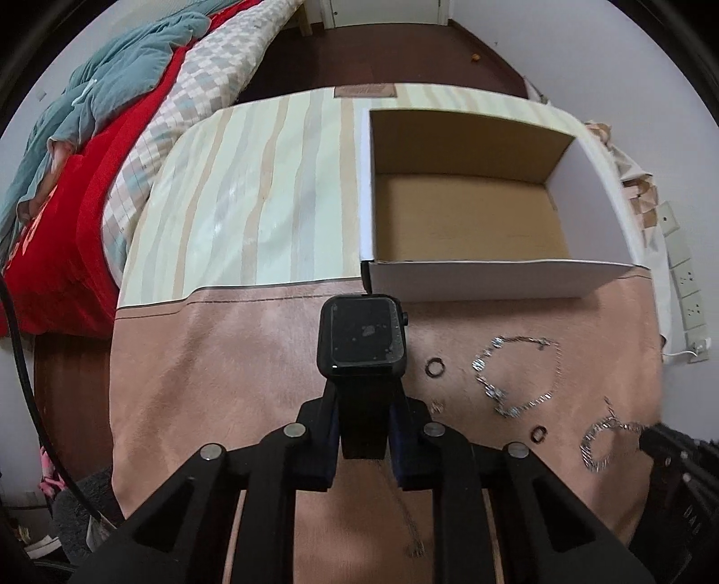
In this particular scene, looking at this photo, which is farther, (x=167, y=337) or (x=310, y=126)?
(x=310, y=126)

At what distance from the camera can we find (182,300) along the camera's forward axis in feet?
0.67

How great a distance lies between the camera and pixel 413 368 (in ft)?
0.58

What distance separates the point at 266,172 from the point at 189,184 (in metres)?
0.10

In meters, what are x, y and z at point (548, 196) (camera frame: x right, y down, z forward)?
(0.180, -0.104, 0.205)

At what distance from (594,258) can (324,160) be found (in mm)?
250

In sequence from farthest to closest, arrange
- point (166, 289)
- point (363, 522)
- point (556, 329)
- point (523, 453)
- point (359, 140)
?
point (359, 140)
point (166, 289)
point (556, 329)
point (363, 522)
point (523, 453)

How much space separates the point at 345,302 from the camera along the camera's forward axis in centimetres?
10.5

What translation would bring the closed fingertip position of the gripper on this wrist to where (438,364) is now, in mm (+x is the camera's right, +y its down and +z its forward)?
(52, 5, 47)

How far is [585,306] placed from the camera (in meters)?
0.18

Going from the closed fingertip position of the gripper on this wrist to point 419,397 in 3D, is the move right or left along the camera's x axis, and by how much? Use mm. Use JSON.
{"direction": "right", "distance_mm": 39}

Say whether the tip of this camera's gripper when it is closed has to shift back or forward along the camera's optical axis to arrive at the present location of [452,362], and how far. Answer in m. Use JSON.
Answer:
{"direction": "forward", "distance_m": 0.046}

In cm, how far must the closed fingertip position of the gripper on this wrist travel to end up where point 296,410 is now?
7.3

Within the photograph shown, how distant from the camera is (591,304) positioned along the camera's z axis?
177 millimetres

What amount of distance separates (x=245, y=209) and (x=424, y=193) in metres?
0.16

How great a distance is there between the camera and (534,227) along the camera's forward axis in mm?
198

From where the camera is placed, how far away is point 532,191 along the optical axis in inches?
8.19

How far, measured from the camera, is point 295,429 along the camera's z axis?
0.08 meters

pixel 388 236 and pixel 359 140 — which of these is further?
pixel 359 140

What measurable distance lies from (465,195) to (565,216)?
0.10 m

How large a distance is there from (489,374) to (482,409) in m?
0.03

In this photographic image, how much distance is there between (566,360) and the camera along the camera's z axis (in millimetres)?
168

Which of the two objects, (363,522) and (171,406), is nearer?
(363,522)

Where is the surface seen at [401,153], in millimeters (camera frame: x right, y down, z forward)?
(32, -124, 200)

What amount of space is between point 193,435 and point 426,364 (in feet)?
0.62

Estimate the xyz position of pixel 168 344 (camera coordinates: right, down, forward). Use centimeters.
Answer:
(-16.4, 3.4, 19.1)

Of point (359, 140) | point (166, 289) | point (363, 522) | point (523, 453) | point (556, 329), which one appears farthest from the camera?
point (359, 140)
